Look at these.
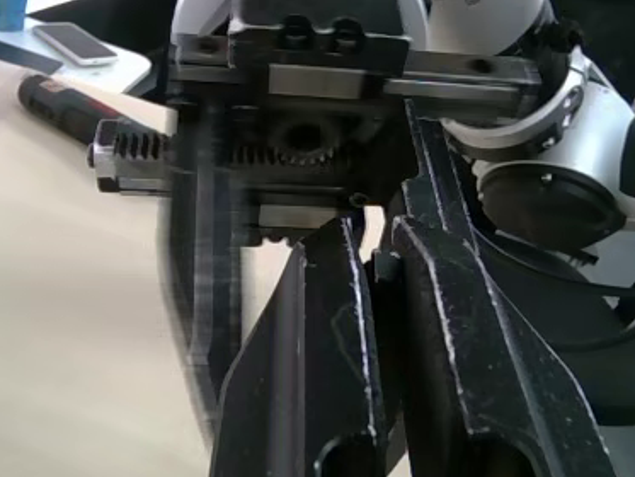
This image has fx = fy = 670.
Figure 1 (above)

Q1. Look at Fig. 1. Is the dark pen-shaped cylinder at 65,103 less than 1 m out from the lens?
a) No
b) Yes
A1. b

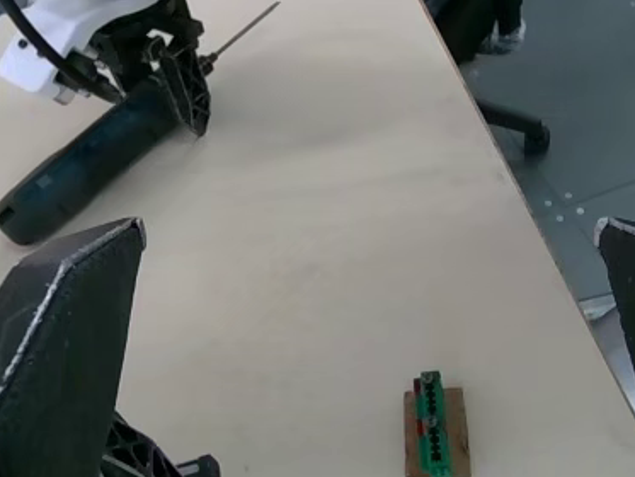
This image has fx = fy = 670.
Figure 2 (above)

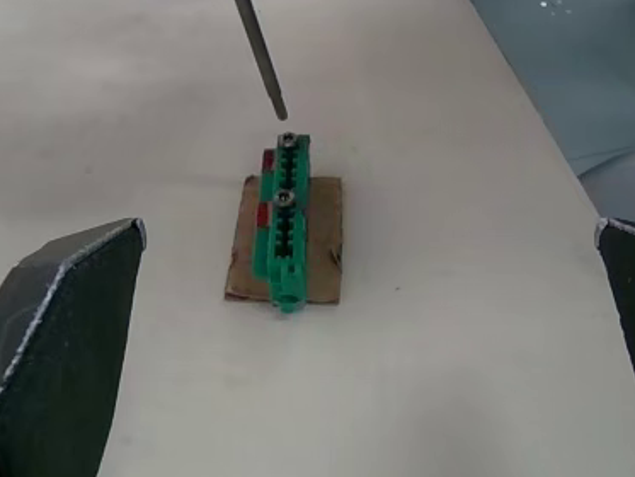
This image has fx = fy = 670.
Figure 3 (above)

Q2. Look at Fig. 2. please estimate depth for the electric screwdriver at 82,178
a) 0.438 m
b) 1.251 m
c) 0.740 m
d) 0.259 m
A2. a

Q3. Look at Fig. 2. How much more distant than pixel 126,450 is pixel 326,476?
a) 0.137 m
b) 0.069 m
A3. b

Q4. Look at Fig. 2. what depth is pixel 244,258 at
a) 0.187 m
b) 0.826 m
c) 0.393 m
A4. c

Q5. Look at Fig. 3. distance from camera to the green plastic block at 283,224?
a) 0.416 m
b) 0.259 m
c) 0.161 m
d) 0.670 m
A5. c

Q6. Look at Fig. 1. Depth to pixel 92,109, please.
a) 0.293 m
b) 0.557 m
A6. b

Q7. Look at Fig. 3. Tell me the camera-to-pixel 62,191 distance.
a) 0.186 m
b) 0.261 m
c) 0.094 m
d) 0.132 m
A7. a

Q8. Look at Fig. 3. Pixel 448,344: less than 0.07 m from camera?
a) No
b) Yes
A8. a

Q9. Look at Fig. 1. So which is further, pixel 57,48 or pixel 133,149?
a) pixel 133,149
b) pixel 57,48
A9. b

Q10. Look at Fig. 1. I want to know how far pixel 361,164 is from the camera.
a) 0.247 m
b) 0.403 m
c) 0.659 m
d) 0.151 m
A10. d

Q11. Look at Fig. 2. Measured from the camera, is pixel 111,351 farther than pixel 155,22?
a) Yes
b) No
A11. b

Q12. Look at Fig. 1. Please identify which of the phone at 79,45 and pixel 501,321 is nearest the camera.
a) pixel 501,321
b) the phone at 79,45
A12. a

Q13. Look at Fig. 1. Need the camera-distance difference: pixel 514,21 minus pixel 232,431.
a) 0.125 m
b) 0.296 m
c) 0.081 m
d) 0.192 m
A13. d

